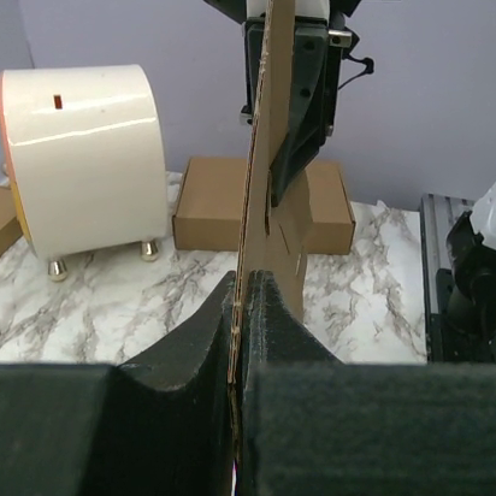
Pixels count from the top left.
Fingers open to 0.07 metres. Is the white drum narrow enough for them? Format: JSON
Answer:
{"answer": false}
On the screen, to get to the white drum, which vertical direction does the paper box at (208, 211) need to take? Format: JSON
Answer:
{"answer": "up"}
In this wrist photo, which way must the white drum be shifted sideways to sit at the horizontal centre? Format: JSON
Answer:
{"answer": "right"}
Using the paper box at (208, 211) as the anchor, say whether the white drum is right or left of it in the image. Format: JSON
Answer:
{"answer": "left"}
